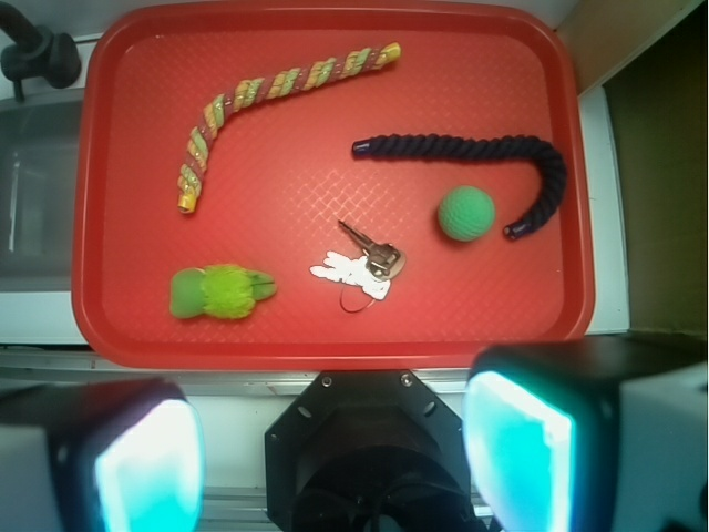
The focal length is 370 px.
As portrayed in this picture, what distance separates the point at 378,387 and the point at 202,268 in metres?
0.15

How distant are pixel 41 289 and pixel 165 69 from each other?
0.21 metres

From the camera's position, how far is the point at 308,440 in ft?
0.83

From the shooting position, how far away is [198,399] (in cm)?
27.8

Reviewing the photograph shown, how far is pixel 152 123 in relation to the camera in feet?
0.94

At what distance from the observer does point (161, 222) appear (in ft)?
0.93

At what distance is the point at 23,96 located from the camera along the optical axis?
0.29m

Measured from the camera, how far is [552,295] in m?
0.29

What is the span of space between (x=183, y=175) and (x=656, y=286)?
38.0cm

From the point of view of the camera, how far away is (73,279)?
0.870ft

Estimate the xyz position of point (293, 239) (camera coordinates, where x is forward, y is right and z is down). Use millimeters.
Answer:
(284, -34, -24)

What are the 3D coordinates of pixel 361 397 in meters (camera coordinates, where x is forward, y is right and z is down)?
(0.268, 0.018, 0.093)

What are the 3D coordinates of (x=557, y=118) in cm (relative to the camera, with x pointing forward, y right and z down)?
(29.5, 18.6, -12.9)

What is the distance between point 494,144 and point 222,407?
299 millimetres

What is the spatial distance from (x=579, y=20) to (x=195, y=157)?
0.34 m

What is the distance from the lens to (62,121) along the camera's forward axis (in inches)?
11.56

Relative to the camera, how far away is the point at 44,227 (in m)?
0.29

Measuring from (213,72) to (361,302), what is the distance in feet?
0.73
